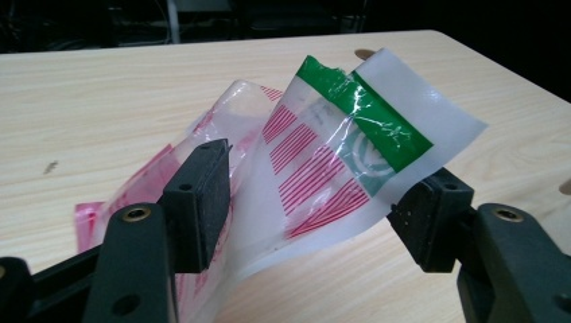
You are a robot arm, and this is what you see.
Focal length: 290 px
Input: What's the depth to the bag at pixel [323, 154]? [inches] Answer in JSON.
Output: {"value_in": 3.6}
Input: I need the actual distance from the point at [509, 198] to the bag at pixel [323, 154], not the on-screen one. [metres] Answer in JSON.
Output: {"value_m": 0.296}
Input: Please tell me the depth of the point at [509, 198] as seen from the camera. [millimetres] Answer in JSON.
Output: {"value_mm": 292}
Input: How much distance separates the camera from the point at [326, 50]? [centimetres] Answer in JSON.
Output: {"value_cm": 48.4}
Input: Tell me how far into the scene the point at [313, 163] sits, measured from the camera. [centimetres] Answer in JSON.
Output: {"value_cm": 9.4}
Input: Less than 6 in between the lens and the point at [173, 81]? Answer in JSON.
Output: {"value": false}
